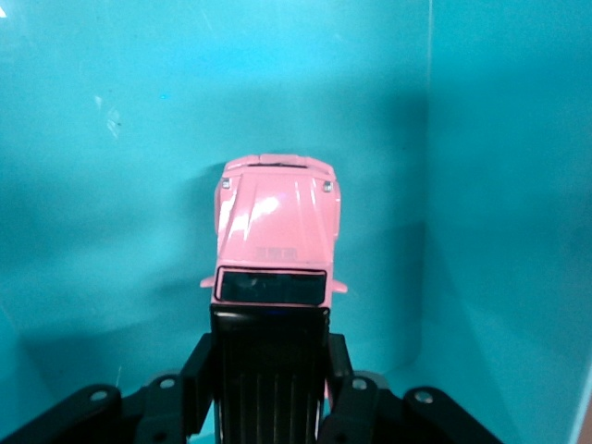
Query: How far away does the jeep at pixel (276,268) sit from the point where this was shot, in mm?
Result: ~144 mm
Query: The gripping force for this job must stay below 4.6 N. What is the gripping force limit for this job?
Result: The gripping force limit is 4.6 N.
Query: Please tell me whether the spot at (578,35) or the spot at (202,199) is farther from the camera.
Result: the spot at (202,199)
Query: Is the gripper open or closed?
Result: The gripper is open, with a jaw on each side of the toy car.
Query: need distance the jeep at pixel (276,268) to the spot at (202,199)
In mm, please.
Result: ~51 mm
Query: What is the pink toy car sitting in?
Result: A blue bin
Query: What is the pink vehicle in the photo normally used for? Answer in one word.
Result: Play
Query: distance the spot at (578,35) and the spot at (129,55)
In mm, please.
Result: ~158 mm
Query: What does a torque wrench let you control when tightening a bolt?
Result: The tightening torque
